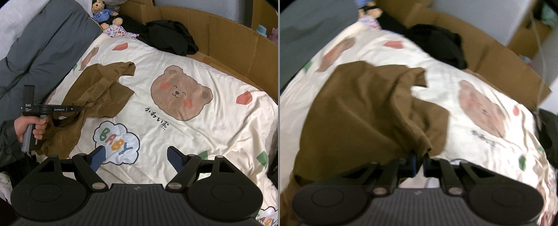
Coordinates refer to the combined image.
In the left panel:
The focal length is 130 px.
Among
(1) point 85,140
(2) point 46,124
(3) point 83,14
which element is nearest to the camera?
(2) point 46,124

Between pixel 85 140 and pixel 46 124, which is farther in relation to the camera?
pixel 85 140

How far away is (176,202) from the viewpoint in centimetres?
4.5

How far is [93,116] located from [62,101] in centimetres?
24.2

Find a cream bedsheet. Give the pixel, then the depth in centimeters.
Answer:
(199, 130), 33.8 centimeters

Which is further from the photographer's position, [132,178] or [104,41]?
[104,41]

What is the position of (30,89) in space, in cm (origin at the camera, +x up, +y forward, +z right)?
(7.0, 22.9, -26.4)

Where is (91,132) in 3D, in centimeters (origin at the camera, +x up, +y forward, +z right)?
(-4.9, 43.2, -16.3)

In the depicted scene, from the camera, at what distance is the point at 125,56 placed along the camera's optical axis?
1.835 feet

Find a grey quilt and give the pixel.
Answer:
(43, 43)

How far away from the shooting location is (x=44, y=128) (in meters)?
0.29

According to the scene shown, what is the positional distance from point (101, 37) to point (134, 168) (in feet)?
2.29

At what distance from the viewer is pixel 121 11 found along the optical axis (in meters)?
0.67

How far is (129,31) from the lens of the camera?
0.69m

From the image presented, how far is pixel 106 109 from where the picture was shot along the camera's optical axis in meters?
0.45

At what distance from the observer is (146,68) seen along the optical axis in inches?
20.48

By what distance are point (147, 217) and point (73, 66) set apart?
2.655 feet

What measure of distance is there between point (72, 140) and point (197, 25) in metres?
0.71

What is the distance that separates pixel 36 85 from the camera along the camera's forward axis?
0.54 m
